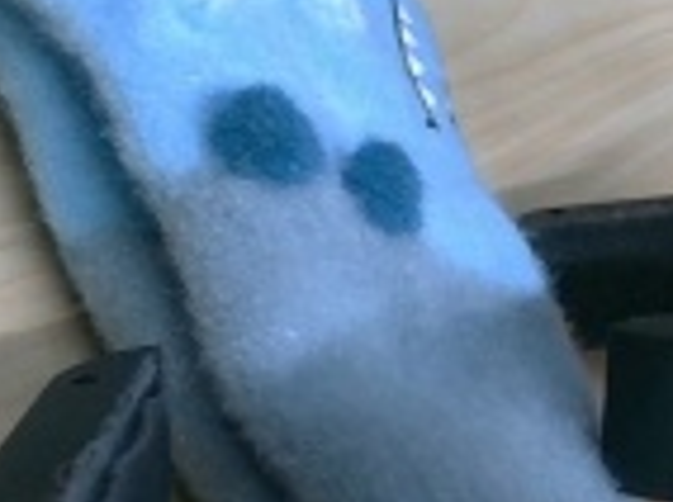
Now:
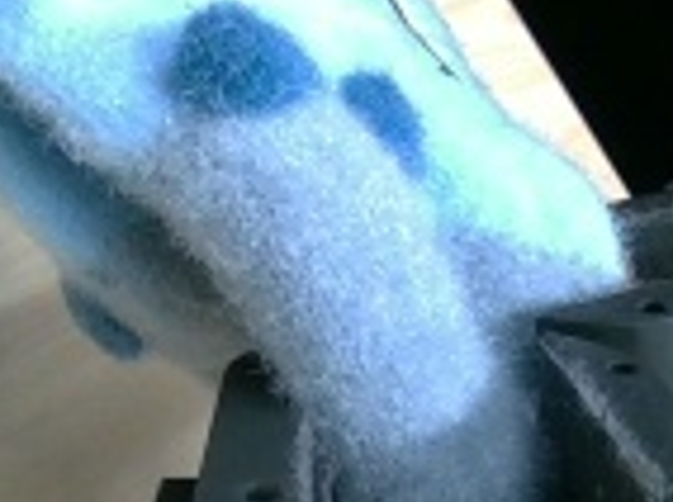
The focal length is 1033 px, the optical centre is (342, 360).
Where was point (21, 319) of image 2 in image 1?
hidden
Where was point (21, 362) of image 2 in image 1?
hidden
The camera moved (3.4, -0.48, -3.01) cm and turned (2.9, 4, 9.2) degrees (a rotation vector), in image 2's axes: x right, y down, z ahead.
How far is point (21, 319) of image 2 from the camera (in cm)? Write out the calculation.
Match in image 1: hidden, so can't triangulate
Depth by eye ~ 17.8 cm
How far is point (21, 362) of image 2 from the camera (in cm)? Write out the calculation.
Match in image 1: hidden, so can't triangulate
Depth by eye ~ 17.5 cm
